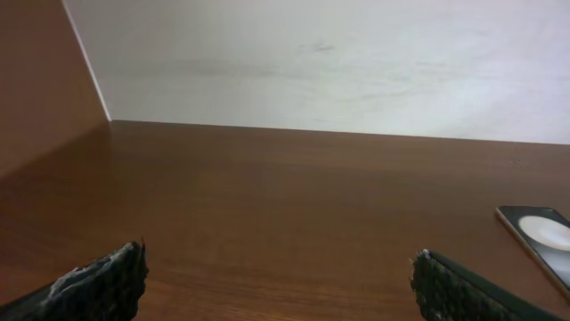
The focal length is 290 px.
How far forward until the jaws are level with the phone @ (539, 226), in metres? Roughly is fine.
0.21
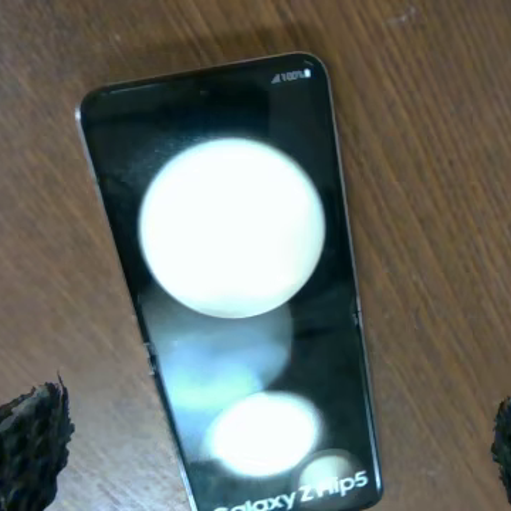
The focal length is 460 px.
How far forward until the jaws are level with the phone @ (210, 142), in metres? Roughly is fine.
0.07
